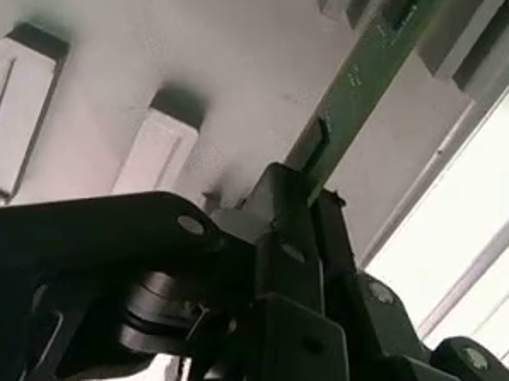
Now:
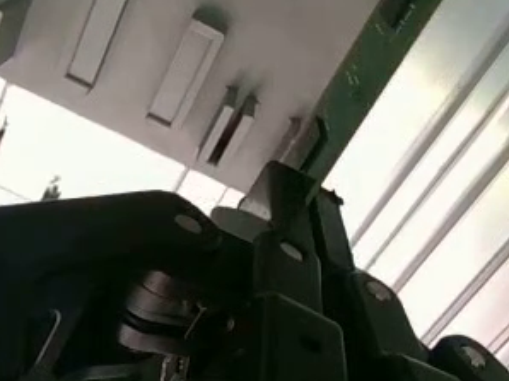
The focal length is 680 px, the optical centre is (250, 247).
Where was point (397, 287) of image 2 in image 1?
out of view
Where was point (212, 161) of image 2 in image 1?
hidden
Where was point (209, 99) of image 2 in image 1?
hidden
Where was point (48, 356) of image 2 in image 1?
on the gripper
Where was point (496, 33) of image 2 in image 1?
out of view
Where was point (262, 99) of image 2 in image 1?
hidden
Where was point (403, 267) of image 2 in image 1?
out of view
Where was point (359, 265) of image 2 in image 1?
out of view
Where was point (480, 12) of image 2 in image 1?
out of view
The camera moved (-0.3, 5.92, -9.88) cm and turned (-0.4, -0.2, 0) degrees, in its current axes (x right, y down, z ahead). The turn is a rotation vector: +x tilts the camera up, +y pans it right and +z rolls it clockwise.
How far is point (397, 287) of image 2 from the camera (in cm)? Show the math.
In image 1: out of view, so can't triangulate
Estimated depth ~ 40.1 cm
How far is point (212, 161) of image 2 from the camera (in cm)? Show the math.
In image 1: hidden, so can't triangulate
Estimated depth ~ 33.5 cm
